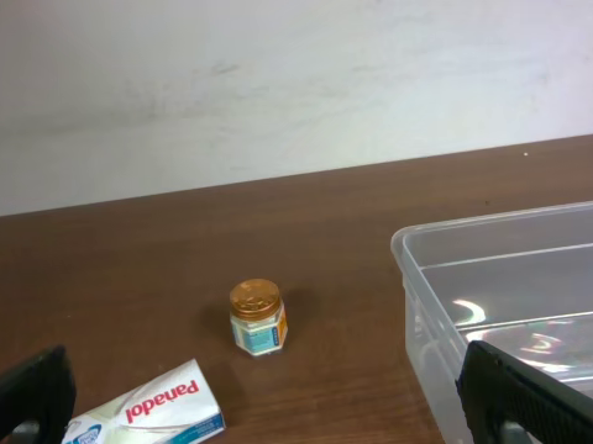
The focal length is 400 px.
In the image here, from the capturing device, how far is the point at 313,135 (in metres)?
0.620

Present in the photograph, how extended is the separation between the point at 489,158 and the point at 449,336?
48.9cm

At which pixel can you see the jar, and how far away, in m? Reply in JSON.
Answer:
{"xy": [258, 317], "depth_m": 0.303}

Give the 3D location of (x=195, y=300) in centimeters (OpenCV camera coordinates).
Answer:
(-10.0, 7.8, 39.3)

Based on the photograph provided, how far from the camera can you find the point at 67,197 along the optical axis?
625mm

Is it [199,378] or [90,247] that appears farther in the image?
[90,247]

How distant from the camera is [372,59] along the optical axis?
1.895 feet

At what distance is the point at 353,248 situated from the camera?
0.444 m

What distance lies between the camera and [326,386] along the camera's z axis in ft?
0.955

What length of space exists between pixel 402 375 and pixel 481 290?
0.285 ft

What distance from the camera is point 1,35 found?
0.511 metres

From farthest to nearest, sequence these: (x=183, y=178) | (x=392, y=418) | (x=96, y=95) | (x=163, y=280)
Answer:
(x=183, y=178), (x=96, y=95), (x=163, y=280), (x=392, y=418)

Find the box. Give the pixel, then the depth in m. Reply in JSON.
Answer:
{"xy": [152, 411], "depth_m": 0.253}

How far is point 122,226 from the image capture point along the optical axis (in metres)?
0.551

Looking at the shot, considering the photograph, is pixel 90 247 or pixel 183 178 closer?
pixel 90 247

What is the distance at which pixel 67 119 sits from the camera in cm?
57.0

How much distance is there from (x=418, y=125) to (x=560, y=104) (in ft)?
0.716

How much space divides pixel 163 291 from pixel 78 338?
0.295 ft

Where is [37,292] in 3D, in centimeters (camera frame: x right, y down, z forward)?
(-29.2, 8.0, 43.1)
